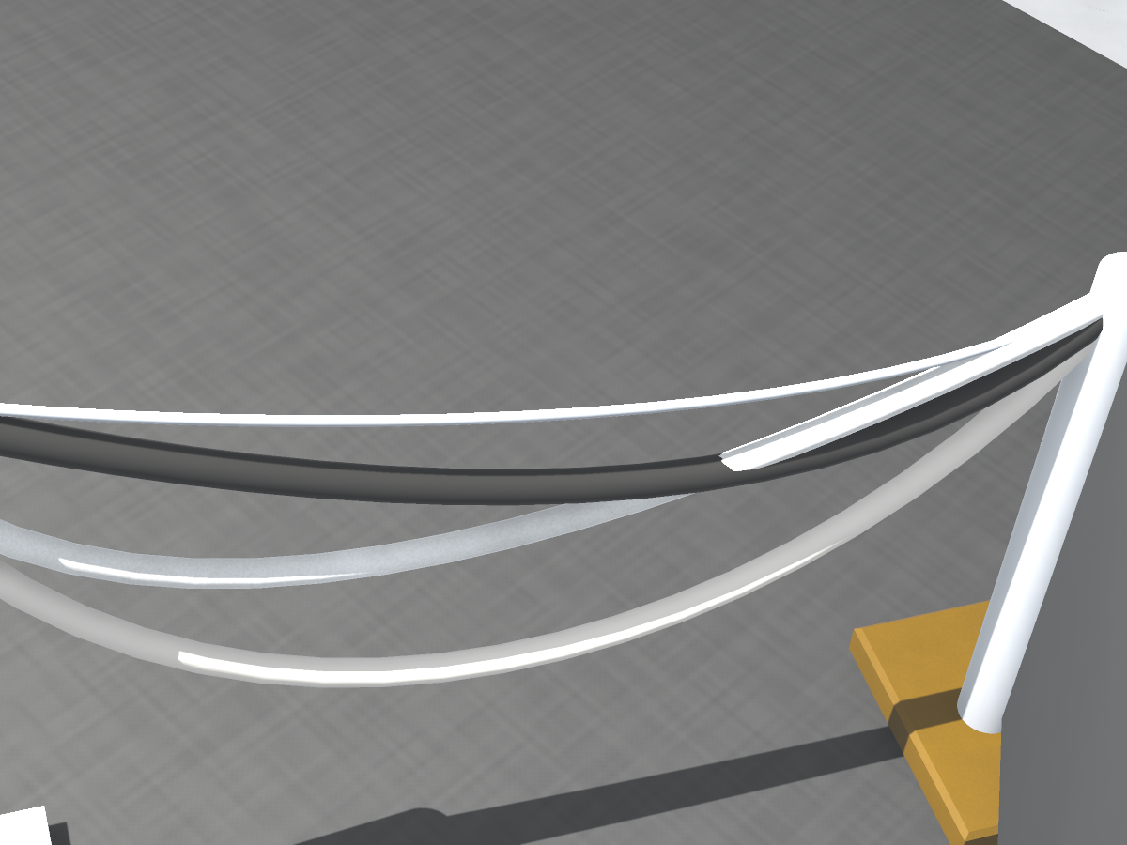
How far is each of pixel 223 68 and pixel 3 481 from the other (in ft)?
0.91

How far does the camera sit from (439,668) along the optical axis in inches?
25.36

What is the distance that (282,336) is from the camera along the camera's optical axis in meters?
0.90

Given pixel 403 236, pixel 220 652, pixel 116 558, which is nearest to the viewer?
pixel 116 558

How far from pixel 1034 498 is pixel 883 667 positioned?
119 millimetres

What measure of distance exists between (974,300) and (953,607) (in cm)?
19.1

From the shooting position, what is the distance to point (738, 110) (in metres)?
1.03

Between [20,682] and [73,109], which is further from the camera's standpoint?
[73,109]

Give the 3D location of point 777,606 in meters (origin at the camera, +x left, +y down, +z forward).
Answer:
(-0.080, 0.069, 0.811)

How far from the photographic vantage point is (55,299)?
0.90 metres

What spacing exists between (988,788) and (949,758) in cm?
1.7

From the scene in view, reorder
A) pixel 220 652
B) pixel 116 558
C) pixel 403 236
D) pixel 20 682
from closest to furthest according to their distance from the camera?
pixel 116 558, pixel 220 652, pixel 20 682, pixel 403 236

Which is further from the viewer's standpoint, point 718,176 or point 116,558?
point 718,176

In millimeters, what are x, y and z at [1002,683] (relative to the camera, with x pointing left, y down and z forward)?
(-149, 89, 738)

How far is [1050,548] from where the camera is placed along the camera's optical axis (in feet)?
2.26

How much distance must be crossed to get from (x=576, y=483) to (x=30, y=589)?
0.15 metres

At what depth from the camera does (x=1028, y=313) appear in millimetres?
939

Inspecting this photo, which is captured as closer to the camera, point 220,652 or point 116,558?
point 116,558

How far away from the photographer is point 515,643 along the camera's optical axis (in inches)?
25.76

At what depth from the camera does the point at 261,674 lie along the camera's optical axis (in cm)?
61.8

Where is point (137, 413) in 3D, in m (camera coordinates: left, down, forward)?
(0.105, -0.002, 0.537)

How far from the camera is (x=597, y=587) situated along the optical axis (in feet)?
2.66

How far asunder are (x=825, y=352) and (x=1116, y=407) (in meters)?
0.37
